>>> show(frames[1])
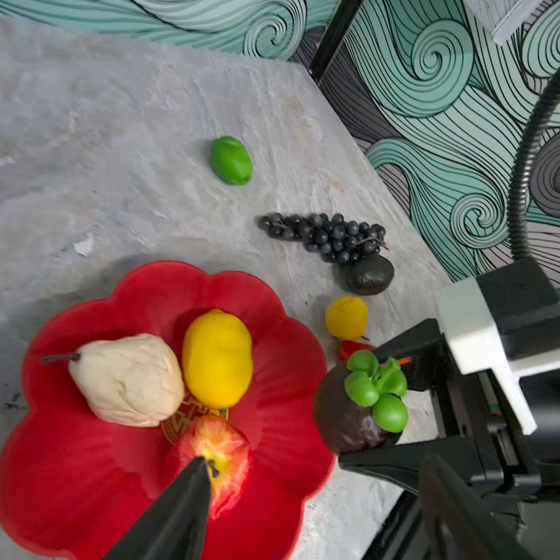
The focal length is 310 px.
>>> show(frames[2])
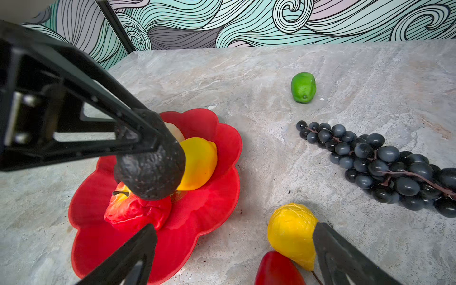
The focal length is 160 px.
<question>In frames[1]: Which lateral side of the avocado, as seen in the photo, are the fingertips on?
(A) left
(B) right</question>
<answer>A</answer>
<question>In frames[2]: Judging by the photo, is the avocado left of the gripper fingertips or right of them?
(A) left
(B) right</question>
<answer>A</answer>
